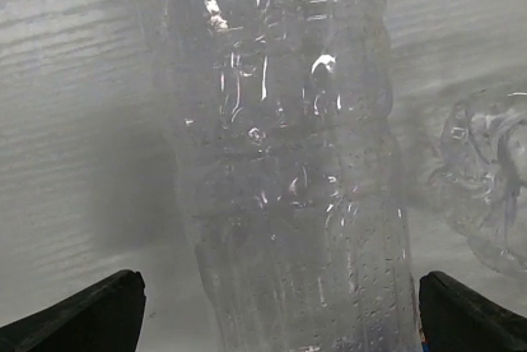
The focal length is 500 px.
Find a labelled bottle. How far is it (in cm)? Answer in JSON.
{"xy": [262, 0], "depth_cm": 15.7}
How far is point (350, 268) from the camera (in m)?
0.180
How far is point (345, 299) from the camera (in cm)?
18.0
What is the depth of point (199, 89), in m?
0.162
